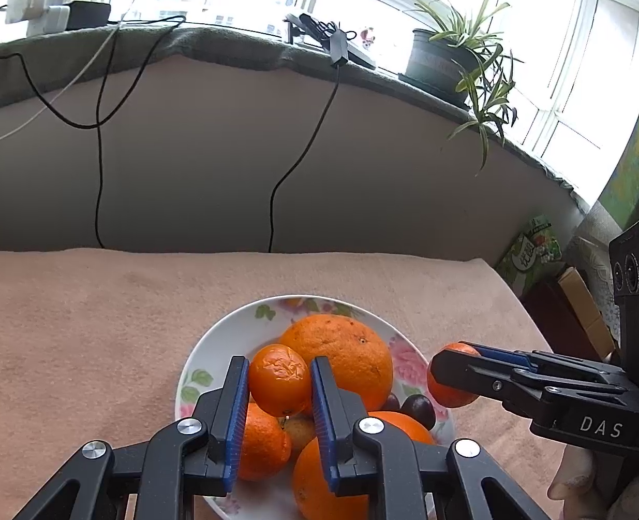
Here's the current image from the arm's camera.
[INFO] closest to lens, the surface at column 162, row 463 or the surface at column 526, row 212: surface at column 162, row 463
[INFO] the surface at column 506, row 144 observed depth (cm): 52
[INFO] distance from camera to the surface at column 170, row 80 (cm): 28
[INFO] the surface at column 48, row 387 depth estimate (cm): 13
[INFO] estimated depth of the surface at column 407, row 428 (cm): 13
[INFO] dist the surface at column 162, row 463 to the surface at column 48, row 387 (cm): 16
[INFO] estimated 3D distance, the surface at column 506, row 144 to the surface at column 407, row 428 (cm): 60
